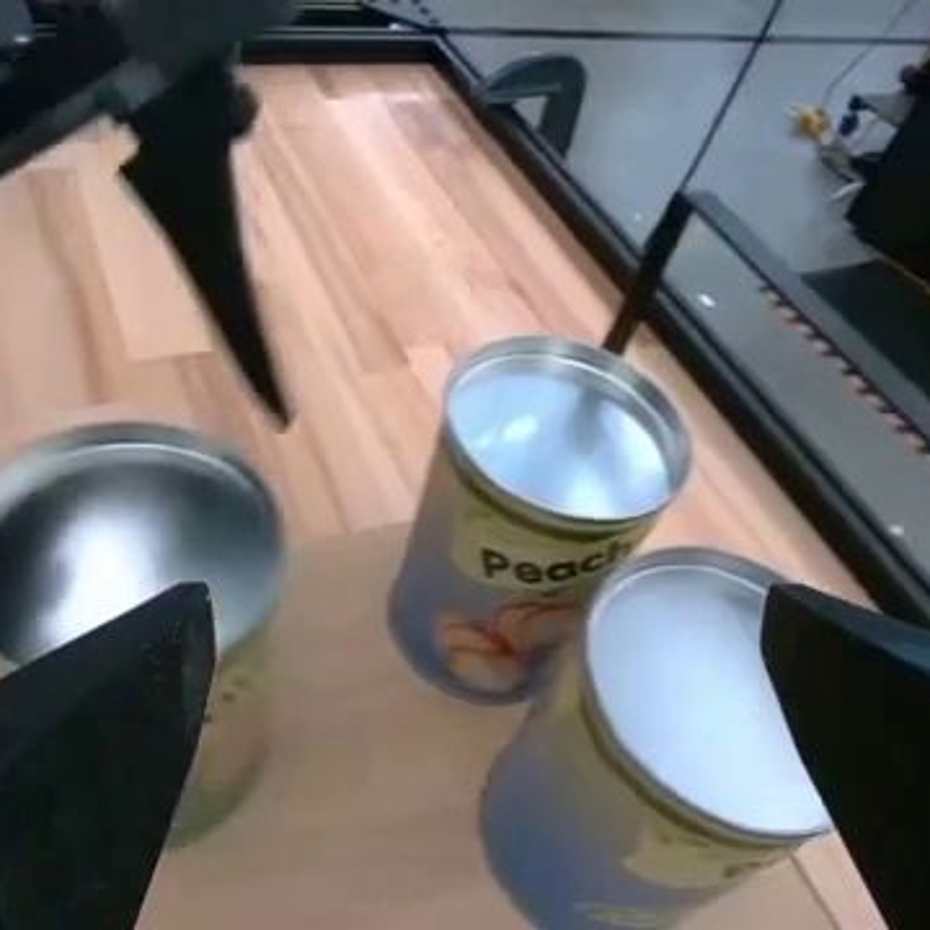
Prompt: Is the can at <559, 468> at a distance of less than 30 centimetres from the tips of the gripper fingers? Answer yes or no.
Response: Yes

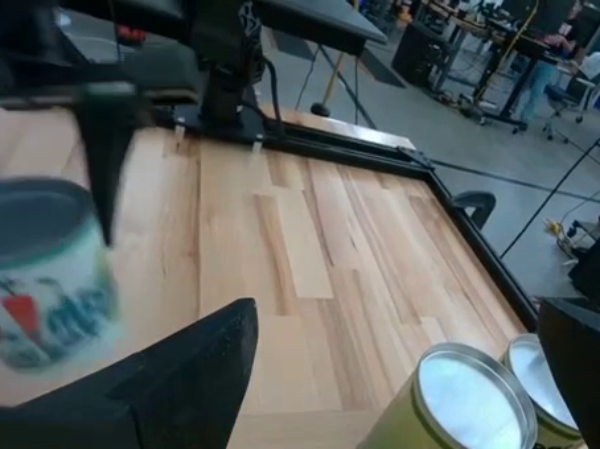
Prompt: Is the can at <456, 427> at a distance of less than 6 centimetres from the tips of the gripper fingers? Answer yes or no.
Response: No

